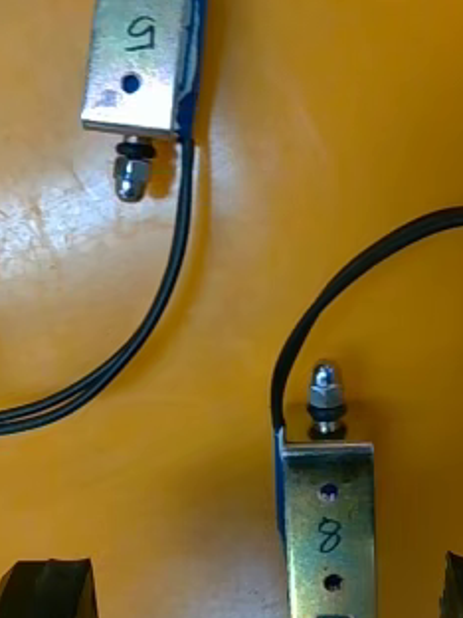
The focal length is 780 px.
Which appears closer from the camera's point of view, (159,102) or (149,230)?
(159,102)

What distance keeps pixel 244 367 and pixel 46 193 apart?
4.3 centimetres

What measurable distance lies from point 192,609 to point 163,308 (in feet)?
0.182

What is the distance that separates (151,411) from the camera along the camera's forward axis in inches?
5.27

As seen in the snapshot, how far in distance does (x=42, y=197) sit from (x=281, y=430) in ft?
0.176

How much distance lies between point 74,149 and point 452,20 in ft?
0.209

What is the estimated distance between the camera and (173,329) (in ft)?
0.428

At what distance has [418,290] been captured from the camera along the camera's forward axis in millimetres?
126

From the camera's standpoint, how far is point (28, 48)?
0.123m

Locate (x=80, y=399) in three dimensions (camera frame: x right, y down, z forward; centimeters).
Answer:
(-2.3, 1.3, 12.2)

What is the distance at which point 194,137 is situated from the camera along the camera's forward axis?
0.405ft

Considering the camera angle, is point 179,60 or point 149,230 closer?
point 179,60

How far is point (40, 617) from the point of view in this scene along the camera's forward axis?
95 millimetres

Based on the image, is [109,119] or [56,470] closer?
[109,119]

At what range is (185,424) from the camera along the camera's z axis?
0.439 ft

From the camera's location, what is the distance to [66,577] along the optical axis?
102mm

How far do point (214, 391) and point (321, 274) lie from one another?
0.026 m

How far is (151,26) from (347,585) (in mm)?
86

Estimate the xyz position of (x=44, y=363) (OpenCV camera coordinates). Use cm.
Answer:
(-3.1, 0.9, 13.3)

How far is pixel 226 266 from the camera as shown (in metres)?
0.127

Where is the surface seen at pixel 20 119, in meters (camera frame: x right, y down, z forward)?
(-0.034, -0.031, 0.125)
